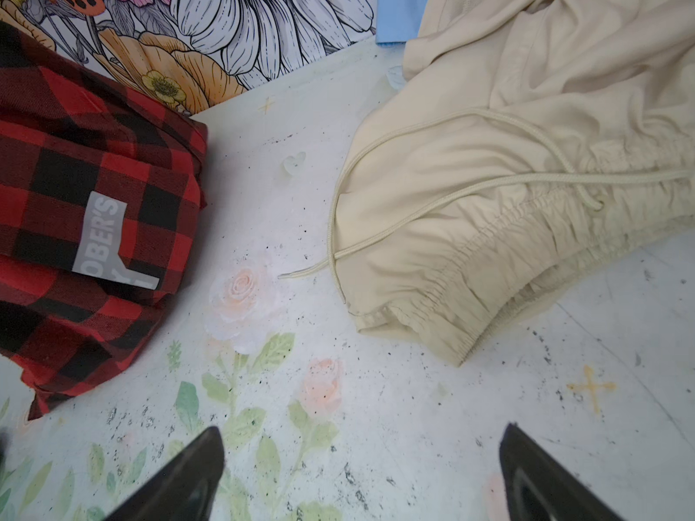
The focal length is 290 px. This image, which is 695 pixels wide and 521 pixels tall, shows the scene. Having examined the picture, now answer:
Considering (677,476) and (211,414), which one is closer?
(677,476)

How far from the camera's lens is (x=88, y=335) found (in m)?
0.363

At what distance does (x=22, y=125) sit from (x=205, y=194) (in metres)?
0.178

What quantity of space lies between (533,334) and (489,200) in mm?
95

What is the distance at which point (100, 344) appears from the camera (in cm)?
36.4

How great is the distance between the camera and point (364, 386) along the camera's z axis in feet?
0.787

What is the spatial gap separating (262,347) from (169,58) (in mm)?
473

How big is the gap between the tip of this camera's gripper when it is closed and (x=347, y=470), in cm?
16.4

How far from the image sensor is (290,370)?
27.5 cm

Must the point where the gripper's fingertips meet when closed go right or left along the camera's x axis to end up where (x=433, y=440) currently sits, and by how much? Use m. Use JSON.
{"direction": "right", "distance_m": 0.059}

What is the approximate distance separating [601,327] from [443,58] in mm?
229

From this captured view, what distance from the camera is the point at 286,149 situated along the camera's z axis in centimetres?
39.7

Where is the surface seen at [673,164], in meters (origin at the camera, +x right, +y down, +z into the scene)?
(0.192, -0.053, 0.164)

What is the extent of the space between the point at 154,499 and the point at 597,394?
232 millimetres

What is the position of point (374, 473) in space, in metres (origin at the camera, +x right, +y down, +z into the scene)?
(0.021, 0.150, 0.213)

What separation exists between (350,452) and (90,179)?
0.352 m

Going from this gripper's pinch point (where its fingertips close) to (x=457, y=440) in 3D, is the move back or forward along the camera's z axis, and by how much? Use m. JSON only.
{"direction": "forward", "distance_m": 0.106}

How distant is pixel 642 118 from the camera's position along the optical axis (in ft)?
0.537

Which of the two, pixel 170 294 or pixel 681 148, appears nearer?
pixel 681 148

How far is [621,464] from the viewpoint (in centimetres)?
15.8

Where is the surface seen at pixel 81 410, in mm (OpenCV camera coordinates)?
(-339, 180, 384)

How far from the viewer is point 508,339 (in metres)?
0.207

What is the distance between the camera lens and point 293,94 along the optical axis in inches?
17.13

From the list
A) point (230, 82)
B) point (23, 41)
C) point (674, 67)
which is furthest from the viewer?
point (230, 82)

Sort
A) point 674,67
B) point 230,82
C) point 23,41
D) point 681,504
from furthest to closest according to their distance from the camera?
point 230,82 → point 23,41 → point 674,67 → point 681,504

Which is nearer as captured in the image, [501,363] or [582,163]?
[582,163]

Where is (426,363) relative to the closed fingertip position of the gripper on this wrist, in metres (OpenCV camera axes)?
(0.059, 0.022, 0.133)
